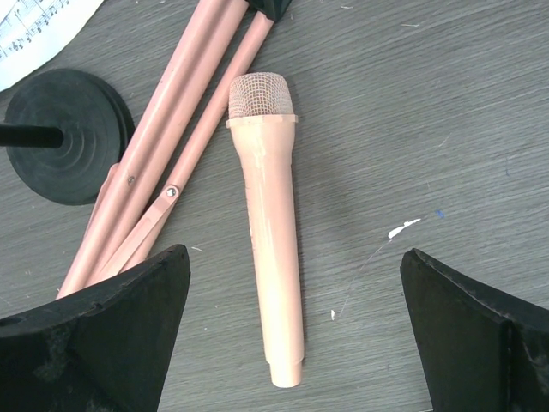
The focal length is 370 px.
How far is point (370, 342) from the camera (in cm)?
29.7
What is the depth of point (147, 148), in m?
0.254
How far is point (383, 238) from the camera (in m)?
0.284
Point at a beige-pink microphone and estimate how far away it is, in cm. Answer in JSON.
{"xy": [272, 215], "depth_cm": 26.0}
